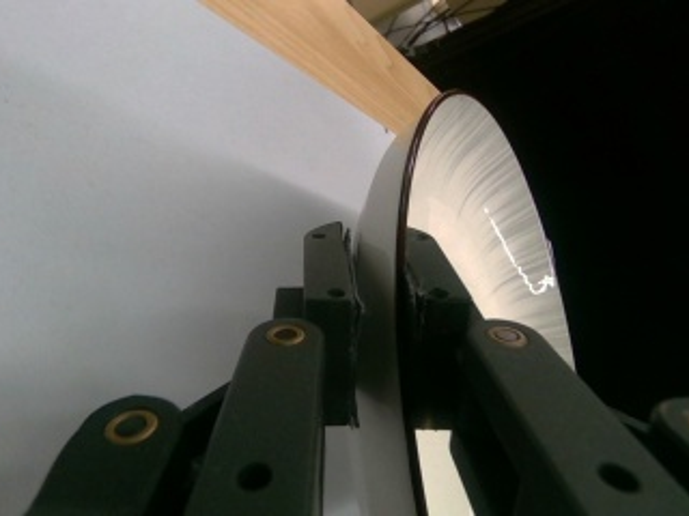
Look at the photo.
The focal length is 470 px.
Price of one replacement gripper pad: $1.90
**Checking: how far is the spot at column 44, row 119 from my camera right now?**
11.4 centimeters

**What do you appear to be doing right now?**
Gripping a dish by its rim

**The bowl at column 481, row 216 — depth?**
22.9 centimeters

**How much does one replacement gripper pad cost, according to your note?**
One replacement gripper pad costs $1.90.

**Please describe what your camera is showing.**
Two dark gripper fingers hold the rim of a shiny, light-coloured dish with a dark edge, with a pale surface on the left, a strip of light wood at the top and a black area on the right.

**Estimate depth: the spot at column 390, row 93.**
33.5 centimeters

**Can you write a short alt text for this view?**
A dark robotic gripper pinching the edge of a glossy, dark-rimmed dish.

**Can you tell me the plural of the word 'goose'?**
Geese

**Depth of the spot at column 423, row 364 from the viewer?**
8.4 centimeters

